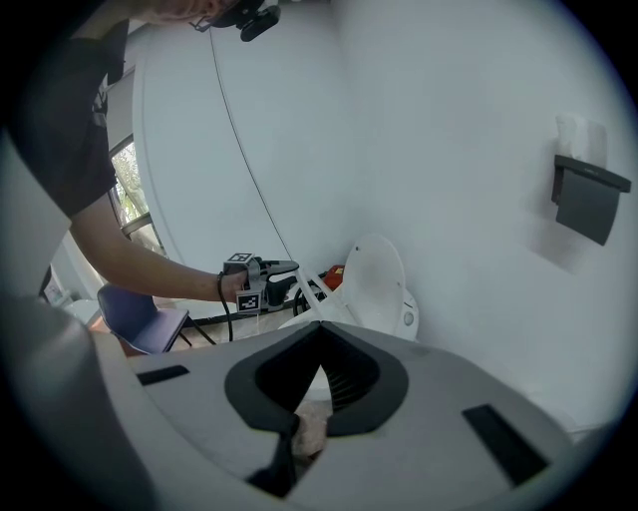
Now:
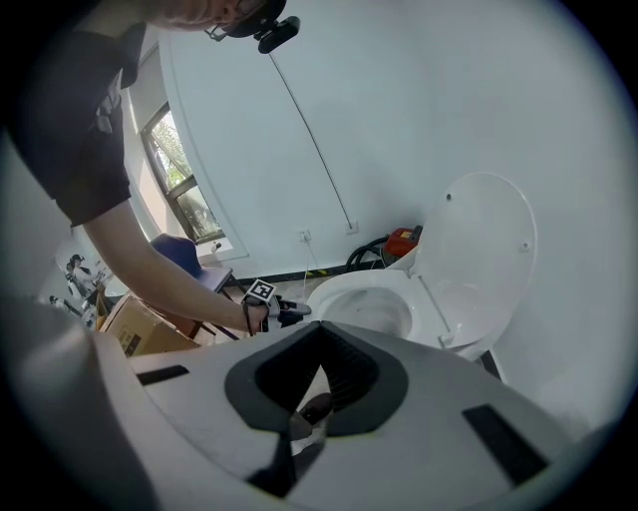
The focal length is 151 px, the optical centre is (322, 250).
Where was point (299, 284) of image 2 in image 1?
[253, 321]
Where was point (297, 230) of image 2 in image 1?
hidden
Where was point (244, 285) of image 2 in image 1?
[201, 325]
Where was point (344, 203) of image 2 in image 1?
[288, 247]
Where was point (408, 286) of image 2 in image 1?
[339, 314]
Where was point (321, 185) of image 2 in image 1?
[268, 233]
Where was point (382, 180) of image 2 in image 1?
[318, 227]
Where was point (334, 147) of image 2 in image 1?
[278, 202]
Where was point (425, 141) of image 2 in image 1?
[352, 194]
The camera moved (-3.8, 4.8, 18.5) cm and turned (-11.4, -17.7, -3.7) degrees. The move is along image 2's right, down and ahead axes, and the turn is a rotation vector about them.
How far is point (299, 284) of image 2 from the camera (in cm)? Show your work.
Same point in image 1: (253, 321)
Lens distortion: too large to triangulate
Estimated depth ~ 124.6 cm
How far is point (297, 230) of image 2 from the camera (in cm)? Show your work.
Same point in image 1: hidden, so can't triangulate
Estimated depth ~ 105.6 cm
